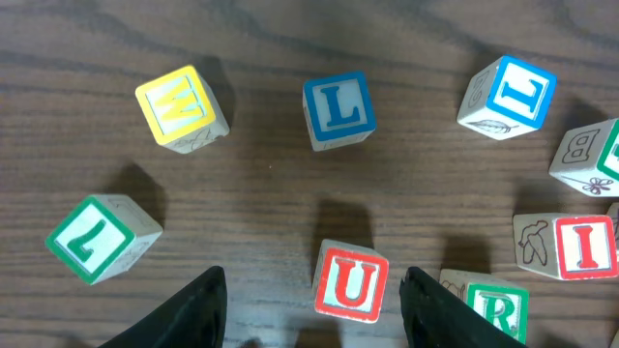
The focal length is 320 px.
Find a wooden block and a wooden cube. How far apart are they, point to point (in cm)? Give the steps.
Wooden block: pixel (508, 97), depth ≈ 15.4 cm
Wooden cube: pixel (338, 110), depth ≈ 15.0 cm
Offset across the image ≈ 8.4 cm
Depth offset = 15.4 - 15.0 = 0.4 cm
Total distance = √(offset across the image² + depth offset²) = √(8.4² + 0.4²) = 8.4 cm
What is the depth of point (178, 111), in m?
0.146
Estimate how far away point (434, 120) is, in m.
0.182
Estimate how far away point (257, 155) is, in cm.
17.6
